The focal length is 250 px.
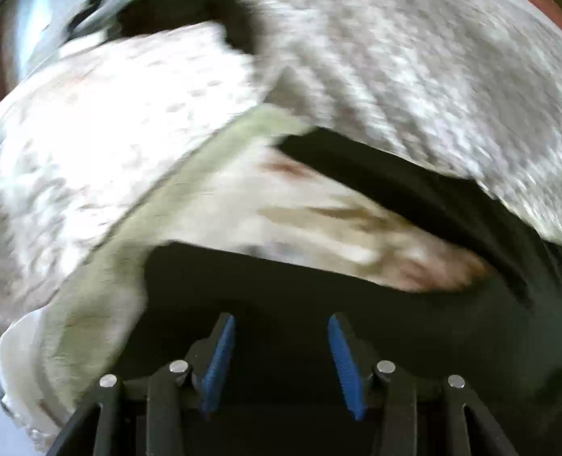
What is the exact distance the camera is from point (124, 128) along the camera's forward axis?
175 millimetres

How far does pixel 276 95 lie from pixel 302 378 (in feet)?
1.462

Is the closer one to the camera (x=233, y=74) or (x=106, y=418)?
(x=106, y=418)

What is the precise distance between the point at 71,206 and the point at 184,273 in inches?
4.70

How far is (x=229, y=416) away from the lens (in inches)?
3.76

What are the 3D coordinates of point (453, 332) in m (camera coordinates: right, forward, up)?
(0.130, 0.141, -0.075)

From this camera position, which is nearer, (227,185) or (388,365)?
(388,365)

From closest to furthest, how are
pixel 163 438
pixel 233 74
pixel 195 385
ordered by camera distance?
1. pixel 163 438
2. pixel 195 385
3. pixel 233 74

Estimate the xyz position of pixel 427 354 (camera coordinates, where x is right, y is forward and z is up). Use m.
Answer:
(0.099, 0.129, -0.083)

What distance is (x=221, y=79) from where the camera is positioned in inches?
11.49

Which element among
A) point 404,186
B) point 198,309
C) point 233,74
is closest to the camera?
point 198,309

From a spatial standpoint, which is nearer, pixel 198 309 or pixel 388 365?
pixel 388 365

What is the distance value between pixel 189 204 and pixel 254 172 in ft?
0.266

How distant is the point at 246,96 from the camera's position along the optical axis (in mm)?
369

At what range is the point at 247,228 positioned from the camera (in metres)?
0.199

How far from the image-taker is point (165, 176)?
229mm

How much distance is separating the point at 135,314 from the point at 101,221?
94 millimetres

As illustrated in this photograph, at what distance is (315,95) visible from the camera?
0.399 metres

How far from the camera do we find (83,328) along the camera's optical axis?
0.376ft

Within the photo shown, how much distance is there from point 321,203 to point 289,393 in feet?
0.582

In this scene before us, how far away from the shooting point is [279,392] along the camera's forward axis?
0.357ft

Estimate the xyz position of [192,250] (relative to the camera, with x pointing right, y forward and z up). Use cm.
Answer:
(-6.4, 17.2, -1.6)

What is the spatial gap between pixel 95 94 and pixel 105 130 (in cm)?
4.0
